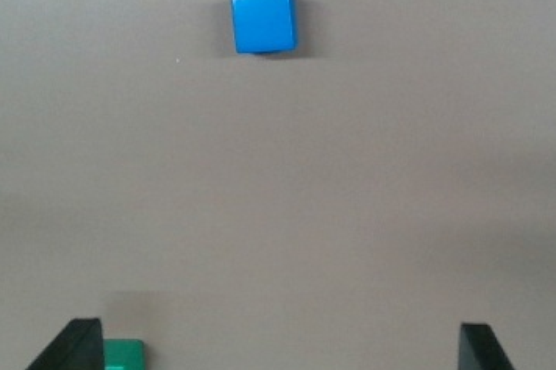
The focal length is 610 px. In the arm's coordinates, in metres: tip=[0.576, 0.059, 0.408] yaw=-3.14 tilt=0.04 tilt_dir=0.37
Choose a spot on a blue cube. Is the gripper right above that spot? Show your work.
Blue cube: at (263, 14)
Spot straight below the gripper: (327, 124)
Gap right in the image ≈ -0.052 m
Gap up in the image ≈ 0.101 m
Image right, in the arm's axes = (cos(yaw), sin(yaw)) = (cos(-3.14), sin(-3.14)) = (-1.000, -0.002)
Image up, in the arm's axes = (-sin(yaw), cos(yaw)) = (0.002, -1.000)
Move = gap right × image right + gap up × image up = -0.052 × (-1.000, -0.002) + 0.101 × (0.002, -1.000) = (0.052, -0.101) m
Goal = tip + move = (0.576, 0.059) + (0.052, -0.101) = (0.628, -0.042) m
Distance to move = √(0.052² + (-0.101)²) = 0.114 m
Lined up (within 0.02 m)? 0.114 ≥ 0.02, so no
